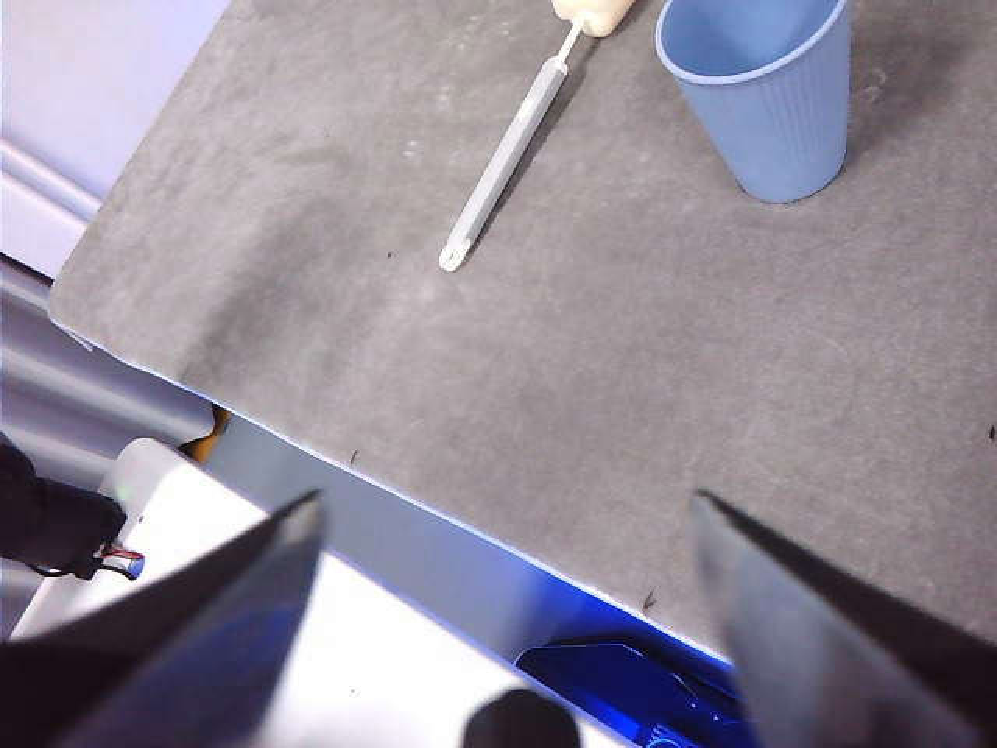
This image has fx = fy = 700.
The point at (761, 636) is 229 mm above the table.
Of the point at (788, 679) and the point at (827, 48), the point at (827, 48) is lower.
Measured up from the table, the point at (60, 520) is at 54 mm.
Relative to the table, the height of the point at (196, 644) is 276 mm.
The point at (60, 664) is 289 mm above the table.
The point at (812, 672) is 235 mm above the table.
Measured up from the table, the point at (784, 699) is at 229 mm.
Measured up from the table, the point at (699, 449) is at 0 mm.
